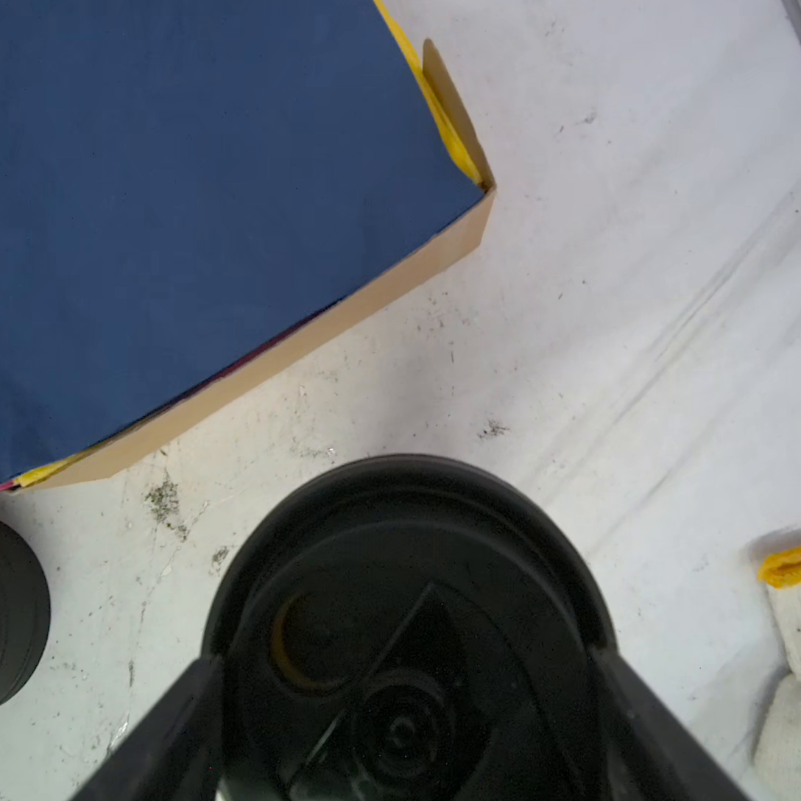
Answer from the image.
Robot, how far are your fingertips from the black lid at (406, 659)? Round it.
=> 0.01 metres.
